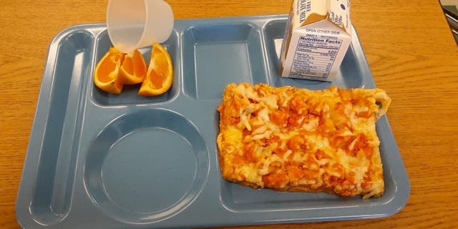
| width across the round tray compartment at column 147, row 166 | 12.0 centimetres. |
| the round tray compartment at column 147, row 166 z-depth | 42.0 centimetres. |
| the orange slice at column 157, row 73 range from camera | 45.3 centimetres. |
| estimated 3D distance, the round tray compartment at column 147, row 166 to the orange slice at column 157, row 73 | 9.7 centimetres. |
